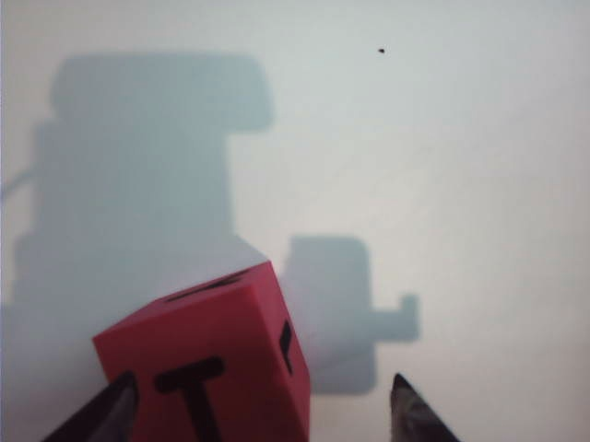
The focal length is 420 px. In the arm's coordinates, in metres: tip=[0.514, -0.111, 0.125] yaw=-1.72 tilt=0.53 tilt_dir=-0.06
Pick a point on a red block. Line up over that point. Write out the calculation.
Red block: at (212, 350)
Where the gripper would land: (273, 359)
Error right in the image ≈ -0.017 m
Error up in the image ≈ 0.003 m
Image right, in the arm's axes = (cos(yaw), sin(yaw)) = (cos(-1.72), sin(-1.72)) = (-0.149, -0.989)
Image up, in the arm's axes = (-sin(yaw), cos(yaw)) = (0.989, -0.149)
Move = error right × image right + error up × image up = -0.017 × (-0.149, -0.989) + 0.003 × (0.989, -0.149) = (0.005, 0.016) m
Target = tip + move = (0.514, -0.111) + (0.005, 0.016) = (0.519, -0.095) m
Length of the move = √(0.005² + 0.016²) = 0.017 m
Already lined up (within 0.02 m)? 0.017 < 0.02, so yes
